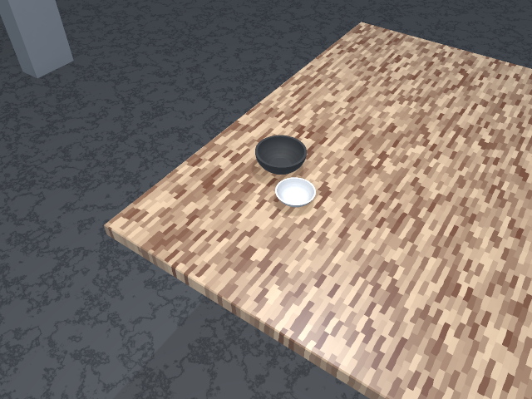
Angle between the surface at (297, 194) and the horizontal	2 deg
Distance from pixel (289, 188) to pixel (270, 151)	11.1 cm
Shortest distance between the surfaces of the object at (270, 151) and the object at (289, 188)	1.3 cm
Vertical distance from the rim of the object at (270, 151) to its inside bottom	3.8 cm
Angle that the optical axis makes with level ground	45 deg
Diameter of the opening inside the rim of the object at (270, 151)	9.5 cm
